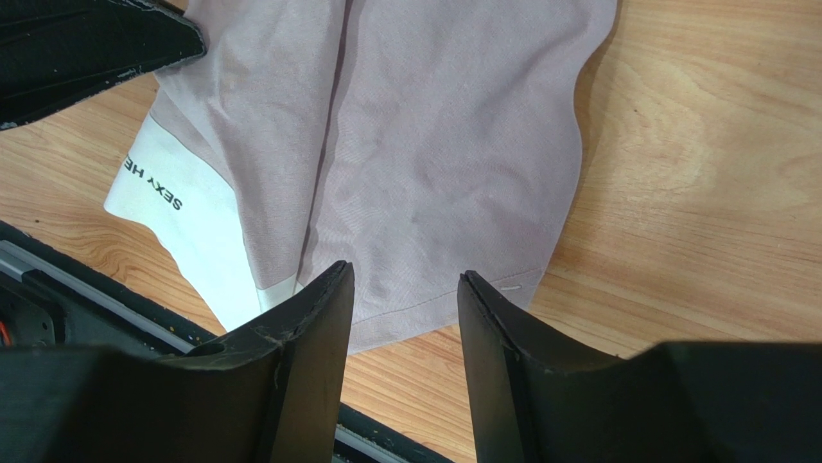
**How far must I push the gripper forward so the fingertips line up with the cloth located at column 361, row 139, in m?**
The along-axis distance from the fingertips to the cloth located at column 361, row 139 works out to 0.065 m.

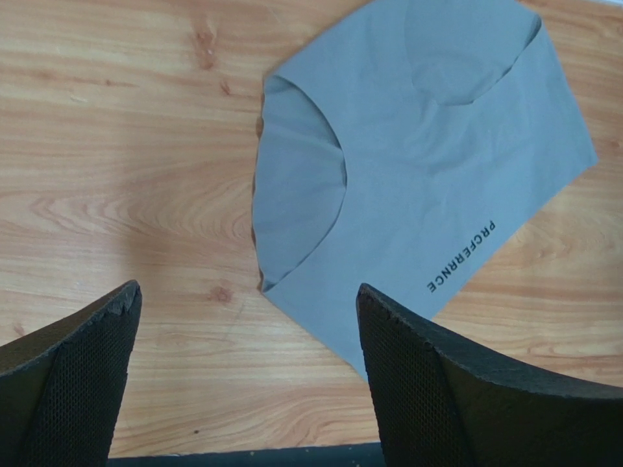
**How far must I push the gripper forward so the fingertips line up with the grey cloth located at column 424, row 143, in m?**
The along-axis distance from the fingertips to the grey cloth located at column 424, row 143 works out to 0.185 m.

